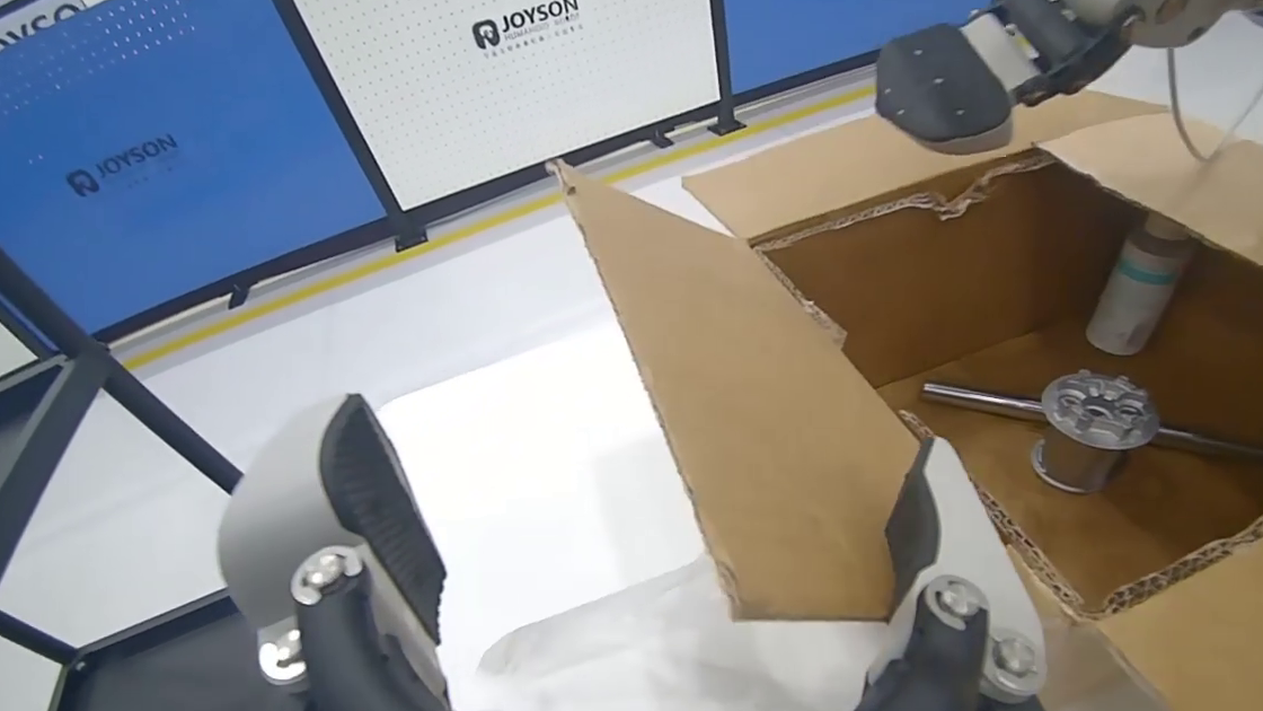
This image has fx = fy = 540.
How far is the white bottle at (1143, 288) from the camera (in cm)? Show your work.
True size ≈ 4.0 cm
Edges: (1111, 272), (1169, 301)
Size in the image = sqrt((1169 - 1111)^2 + (301 - 272)^2) = 65 px
Distance from the camera = focal length * true size / size in the image = 540 * 4.0 / 65 = 33.2 cm
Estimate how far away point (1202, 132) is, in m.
0.280
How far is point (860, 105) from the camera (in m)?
2.197
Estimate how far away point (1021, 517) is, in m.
0.319
